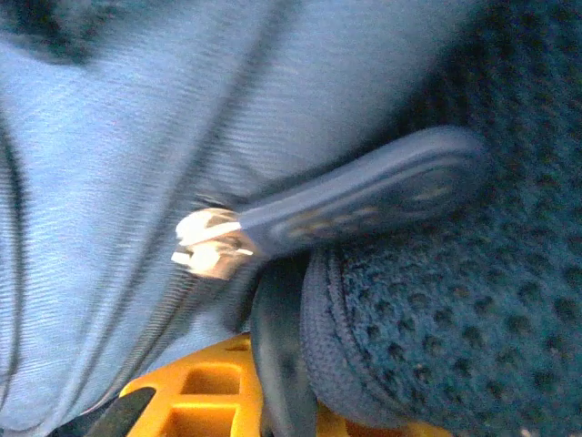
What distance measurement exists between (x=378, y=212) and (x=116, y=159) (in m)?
0.05

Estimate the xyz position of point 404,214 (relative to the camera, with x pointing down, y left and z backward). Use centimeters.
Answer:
(0.0, -2.1, -6.5)

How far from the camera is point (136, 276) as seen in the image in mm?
81

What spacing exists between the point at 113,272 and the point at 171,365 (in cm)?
2.6

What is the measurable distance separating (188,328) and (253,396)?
0.119 ft

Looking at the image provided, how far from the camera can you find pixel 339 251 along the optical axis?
7.3cm

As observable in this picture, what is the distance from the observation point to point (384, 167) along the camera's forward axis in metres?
0.06

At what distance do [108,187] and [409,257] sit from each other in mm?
62

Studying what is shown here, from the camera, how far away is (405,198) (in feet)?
0.20

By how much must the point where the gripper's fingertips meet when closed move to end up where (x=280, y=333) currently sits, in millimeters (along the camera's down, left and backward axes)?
(-14, 2, 33)

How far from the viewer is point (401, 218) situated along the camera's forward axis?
66 mm

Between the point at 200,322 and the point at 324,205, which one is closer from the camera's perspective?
the point at 324,205

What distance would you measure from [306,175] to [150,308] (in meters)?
0.05

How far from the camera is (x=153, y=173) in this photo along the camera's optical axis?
0.228 feet

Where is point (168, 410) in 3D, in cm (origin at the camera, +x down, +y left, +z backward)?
(3.2, 2.0, -5.8)

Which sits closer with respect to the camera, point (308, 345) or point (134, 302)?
point (308, 345)

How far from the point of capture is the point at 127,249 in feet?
0.26

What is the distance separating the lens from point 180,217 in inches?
2.92

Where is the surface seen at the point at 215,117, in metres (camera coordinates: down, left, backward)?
(-0.018, 0.013, -0.064)

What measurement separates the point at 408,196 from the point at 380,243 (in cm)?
1.6

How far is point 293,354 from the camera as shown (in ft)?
0.20

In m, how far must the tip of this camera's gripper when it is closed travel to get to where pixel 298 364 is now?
0.04

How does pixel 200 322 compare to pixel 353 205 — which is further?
pixel 200 322

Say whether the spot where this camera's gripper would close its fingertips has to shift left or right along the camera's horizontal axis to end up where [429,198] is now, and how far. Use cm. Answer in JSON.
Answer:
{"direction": "right", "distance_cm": 2.4}
